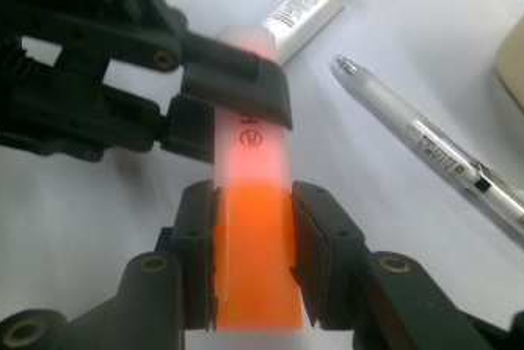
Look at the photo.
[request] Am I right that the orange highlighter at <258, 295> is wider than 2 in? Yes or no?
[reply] no
